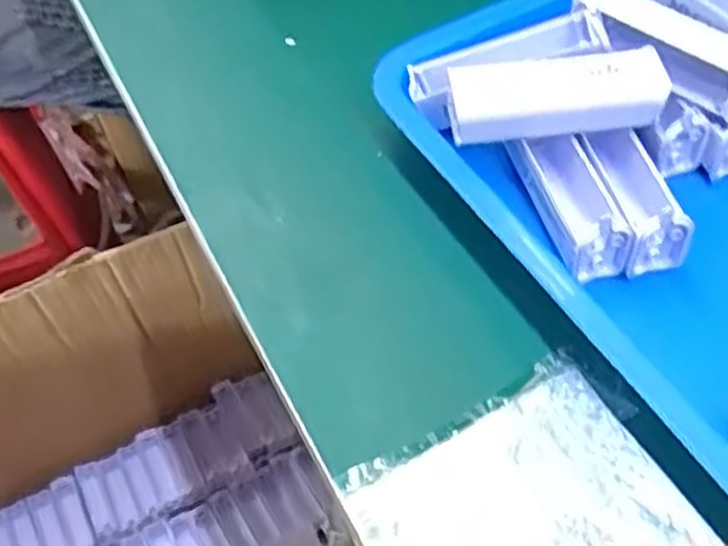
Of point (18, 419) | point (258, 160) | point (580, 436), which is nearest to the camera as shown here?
point (580, 436)

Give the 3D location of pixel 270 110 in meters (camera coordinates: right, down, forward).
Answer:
(-0.101, -0.177, 0.913)

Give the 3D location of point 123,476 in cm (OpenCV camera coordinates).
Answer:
(-30.5, 25.9, 106.5)

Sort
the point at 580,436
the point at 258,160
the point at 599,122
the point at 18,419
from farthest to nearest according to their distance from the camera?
1. the point at 258,160
2. the point at 18,419
3. the point at 599,122
4. the point at 580,436

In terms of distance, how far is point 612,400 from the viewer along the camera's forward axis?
1.138ft

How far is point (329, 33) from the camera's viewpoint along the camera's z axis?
0.781 meters

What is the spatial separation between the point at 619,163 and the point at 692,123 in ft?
0.136

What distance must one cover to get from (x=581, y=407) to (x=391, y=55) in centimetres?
21.4

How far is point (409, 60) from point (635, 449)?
232 millimetres

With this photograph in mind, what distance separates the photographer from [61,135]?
134.6cm

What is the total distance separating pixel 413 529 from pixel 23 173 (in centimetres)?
107.1

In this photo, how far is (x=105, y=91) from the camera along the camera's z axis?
97.1 cm

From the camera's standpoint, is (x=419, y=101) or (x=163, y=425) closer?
(x=419, y=101)

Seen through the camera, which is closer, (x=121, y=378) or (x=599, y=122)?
(x=599, y=122)

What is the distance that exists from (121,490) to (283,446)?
215mm

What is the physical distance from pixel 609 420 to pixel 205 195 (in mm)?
747

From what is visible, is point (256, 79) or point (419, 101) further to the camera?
point (256, 79)

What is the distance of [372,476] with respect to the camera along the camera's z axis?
13.18 inches

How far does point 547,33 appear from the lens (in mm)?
417

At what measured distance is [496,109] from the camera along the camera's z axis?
38.6 centimetres

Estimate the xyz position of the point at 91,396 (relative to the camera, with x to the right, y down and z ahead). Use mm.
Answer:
(-286, 130, 882)

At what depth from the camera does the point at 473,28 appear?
1.487ft

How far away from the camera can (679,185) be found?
0.419 meters
